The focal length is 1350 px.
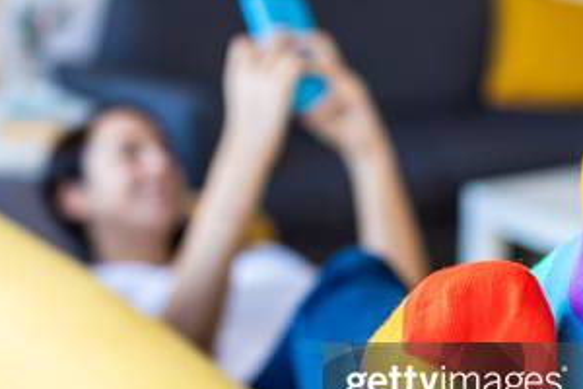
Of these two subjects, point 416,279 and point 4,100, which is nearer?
point 416,279

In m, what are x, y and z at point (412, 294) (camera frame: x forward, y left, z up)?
(0.68, -0.06, -0.05)

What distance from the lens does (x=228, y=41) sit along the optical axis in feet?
13.5

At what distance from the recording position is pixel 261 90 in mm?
1636

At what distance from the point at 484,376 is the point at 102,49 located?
11.5 feet

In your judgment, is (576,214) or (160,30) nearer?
(576,214)

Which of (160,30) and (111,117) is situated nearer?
(111,117)

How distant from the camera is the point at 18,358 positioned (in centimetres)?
111

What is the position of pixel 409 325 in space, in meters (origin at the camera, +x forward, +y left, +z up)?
(0.67, -0.06, -0.07)

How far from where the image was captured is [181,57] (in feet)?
13.2

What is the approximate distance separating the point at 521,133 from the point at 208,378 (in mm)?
3213

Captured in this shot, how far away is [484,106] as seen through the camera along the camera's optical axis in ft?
15.5

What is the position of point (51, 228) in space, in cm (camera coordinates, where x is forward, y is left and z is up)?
(202, 36, -5)

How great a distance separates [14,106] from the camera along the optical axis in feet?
12.2

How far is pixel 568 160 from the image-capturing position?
4127 mm

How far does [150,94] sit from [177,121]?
0.15 meters

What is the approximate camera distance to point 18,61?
13.8 ft

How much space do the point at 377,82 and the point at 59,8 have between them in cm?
106

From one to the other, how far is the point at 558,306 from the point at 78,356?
448mm

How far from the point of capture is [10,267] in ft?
4.13

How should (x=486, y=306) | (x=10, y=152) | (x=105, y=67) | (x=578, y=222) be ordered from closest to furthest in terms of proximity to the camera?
(x=486, y=306) < (x=578, y=222) < (x=10, y=152) < (x=105, y=67)

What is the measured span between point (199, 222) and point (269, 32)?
0.84ft

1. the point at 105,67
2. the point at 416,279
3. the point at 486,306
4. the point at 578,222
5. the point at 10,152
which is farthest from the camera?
the point at 105,67
